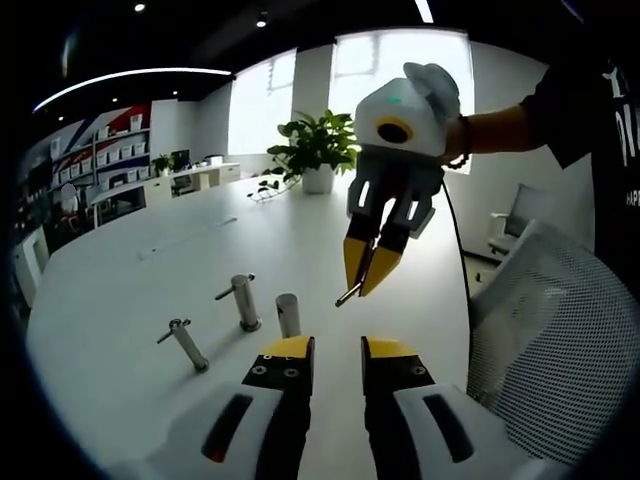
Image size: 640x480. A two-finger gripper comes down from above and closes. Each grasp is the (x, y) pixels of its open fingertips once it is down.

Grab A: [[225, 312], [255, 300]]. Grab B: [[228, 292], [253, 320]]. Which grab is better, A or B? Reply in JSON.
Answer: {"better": "B", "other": "too_narrow"}

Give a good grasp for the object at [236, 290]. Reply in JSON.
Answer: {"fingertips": [[218, 323], [262, 291]]}

